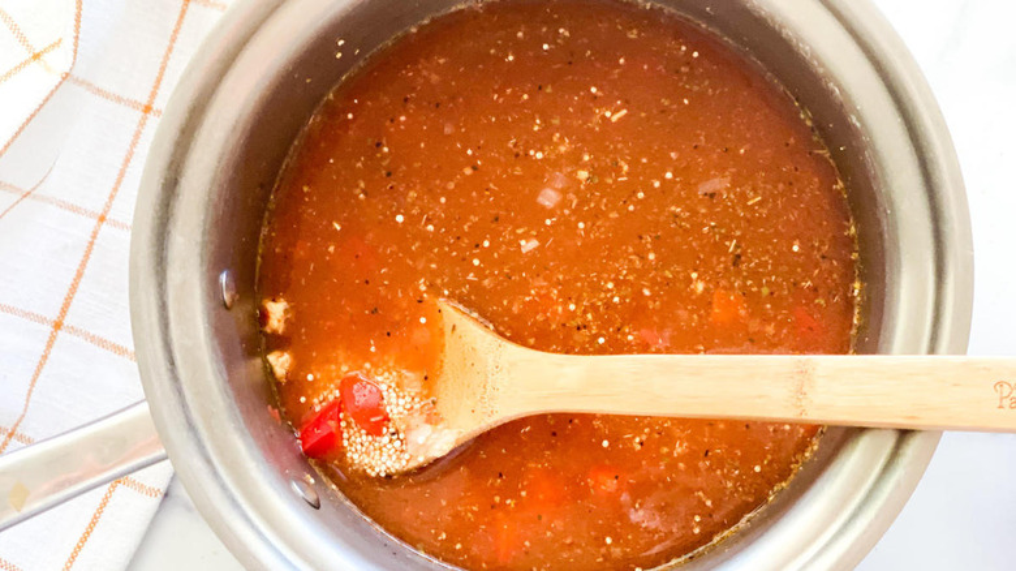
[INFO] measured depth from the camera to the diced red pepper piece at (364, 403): 15 in
